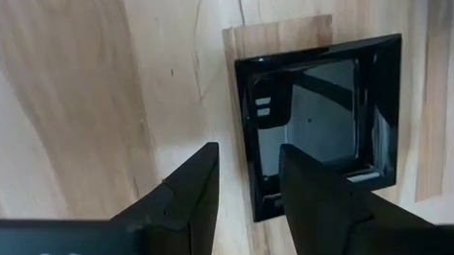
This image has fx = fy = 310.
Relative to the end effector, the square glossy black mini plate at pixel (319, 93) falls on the right.
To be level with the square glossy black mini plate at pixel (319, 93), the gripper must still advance 0.023m.
